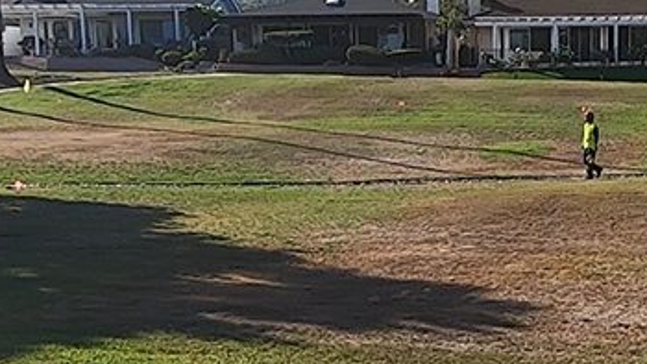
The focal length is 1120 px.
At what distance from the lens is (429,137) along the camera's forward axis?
3041 cm

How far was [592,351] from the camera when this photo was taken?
907 cm

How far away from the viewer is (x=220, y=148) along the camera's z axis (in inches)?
1142

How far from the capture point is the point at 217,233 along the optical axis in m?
16.6

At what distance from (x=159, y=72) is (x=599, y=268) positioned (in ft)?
136

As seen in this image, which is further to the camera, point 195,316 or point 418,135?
point 418,135

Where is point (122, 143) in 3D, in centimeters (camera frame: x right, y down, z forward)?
(-518, -105, 3045)

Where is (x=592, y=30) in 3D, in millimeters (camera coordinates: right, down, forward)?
(13316, -7519, 54158)

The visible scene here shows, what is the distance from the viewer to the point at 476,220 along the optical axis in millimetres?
16682

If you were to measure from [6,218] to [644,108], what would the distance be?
21116 millimetres

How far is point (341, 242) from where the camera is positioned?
1548 centimetres

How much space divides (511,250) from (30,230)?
7.43m

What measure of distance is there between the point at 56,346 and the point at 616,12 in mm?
49708

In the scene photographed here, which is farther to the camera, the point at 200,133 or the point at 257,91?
the point at 257,91

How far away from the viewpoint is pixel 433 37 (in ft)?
197

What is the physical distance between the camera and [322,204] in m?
19.6

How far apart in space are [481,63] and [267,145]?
25.8 meters

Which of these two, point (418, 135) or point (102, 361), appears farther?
point (418, 135)

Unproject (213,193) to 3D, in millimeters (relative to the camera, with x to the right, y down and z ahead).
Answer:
(-2079, 197, 22230)

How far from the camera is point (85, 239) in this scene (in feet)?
53.9

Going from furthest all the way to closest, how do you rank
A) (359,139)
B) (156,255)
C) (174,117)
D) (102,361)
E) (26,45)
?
(26,45), (174,117), (359,139), (156,255), (102,361)

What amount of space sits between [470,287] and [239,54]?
44.9 m

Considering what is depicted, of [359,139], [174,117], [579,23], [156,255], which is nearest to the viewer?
[156,255]
